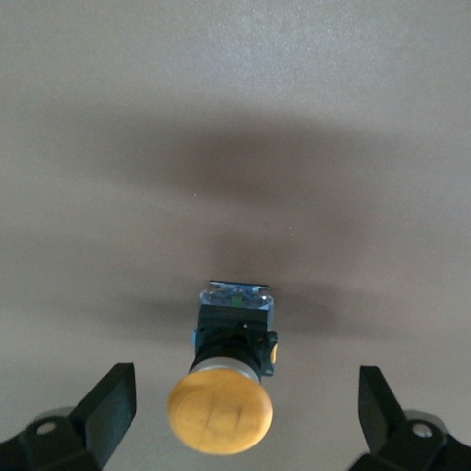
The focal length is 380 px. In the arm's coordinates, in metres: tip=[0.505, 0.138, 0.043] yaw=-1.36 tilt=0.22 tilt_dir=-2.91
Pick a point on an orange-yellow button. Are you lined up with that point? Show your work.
Orange-yellow button: at (221, 417)
Spot straight below the gripper: (251, 375)
Offset right in the image ≈ -0.009 m
Offset up in the image ≈ 0.008 m (measured parallel to the ground, though from here the point appears below the landing spot)
Image right, in the arm's axes = (cos(yaw), sin(yaw)) = (cos(-1.36), sin(-1.36)) = (0.209, -0.978)
Image up, in the arm's axes = (-sin(yaw), cos(yaw)) = (0.978, 0.209)
Move = offset right * image right + offset up * image up = -0.009 * (0.209, -0.978) + 0.008 * (0.978, 0.209) = (0.006, 0.010) m
Goal = tip + move = (0.505, 0.138) + (0.006, 0.010) = (0.511, 0.148) m
Distance to move = sqrt(0.006^2 + 0.010^2) = 0.012 m
Lined up (within 0.02 m)? 0.012 < 0.02, so yes
